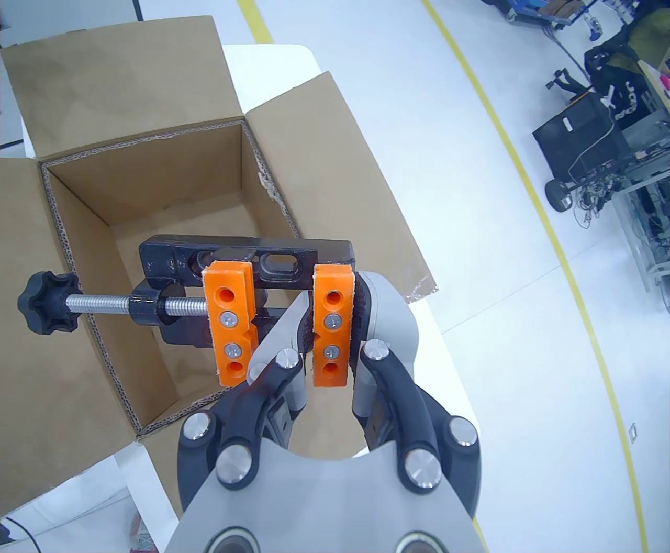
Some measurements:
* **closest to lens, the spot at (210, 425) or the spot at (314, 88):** The spot at (210, 425).
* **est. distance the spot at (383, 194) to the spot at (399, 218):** 3.5 centimeters.
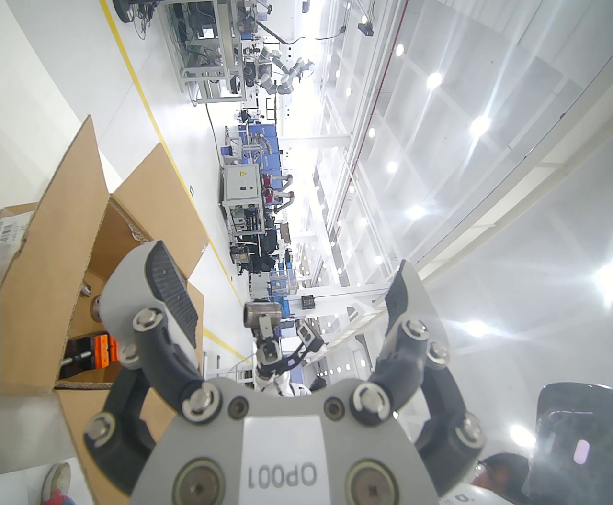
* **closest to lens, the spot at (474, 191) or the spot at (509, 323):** The spot at (509, 323).
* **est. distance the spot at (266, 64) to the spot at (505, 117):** 342.9 centimeters.
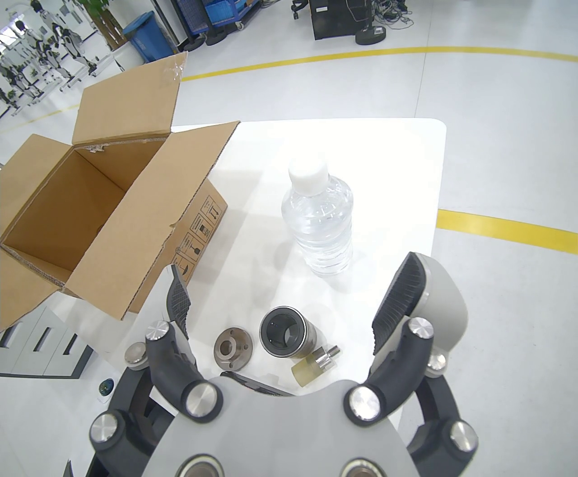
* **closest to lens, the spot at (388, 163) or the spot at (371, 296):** The spot at (371, 296).
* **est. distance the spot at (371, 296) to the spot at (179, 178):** 26.3 centimeters.
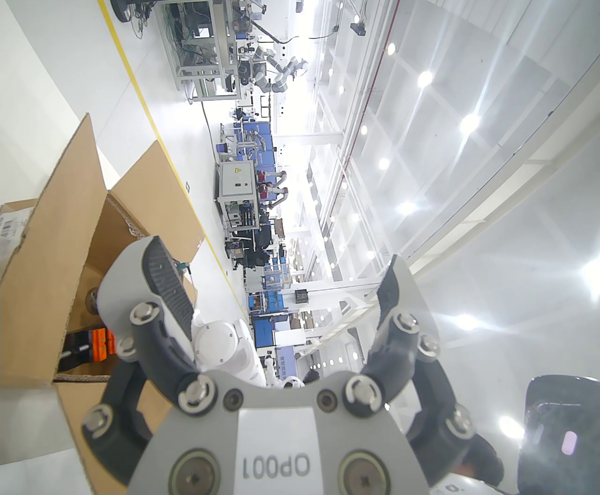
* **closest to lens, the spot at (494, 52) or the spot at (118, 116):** The spot at (118, 116).
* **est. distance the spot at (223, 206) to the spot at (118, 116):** 318.5 centimeters.
